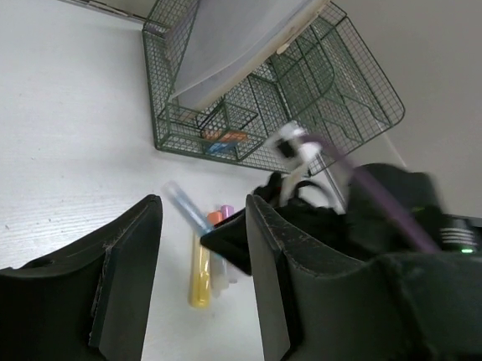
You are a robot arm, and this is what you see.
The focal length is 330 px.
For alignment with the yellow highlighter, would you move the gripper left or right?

Left.

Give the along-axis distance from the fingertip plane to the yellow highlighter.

Approx. 2.6 in.

